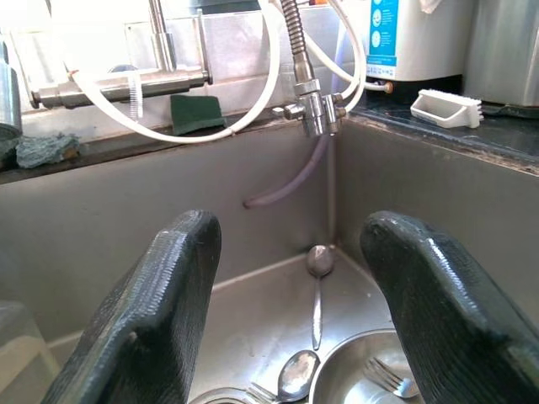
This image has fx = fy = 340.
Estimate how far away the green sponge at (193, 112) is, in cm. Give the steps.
True span: about 5.9 cm
Endpoints: (172, 115), (219, 109)
Span in the image = sqrt((219 - 172)^2 + (115 - 109)^2) = 47 px
Depth = focal length * true span / span in the image = 340 * 5.9 / 47 = 42.7 cm
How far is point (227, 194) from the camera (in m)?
0.435
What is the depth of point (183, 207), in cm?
41.7
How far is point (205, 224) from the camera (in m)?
0.086
